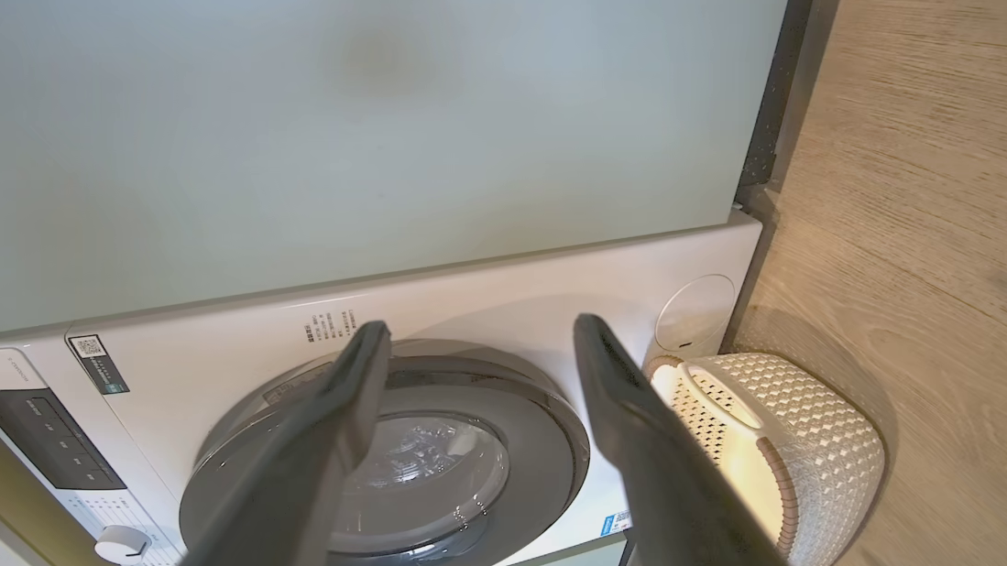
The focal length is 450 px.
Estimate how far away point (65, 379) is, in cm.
36.5
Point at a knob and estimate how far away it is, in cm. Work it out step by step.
Position in the image: (121, 544)
Edges: (98, 537), (144, 552)
Apparent size = √((144 - 98)² + (552 - 537)²) = 48 px
Actual size ≈ 5.0 cm
Depth = focal length × actual size / apparent size = 450 × 5.0 / 48 = 46.9 cm
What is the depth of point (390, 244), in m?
0.39
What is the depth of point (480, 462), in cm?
65.1
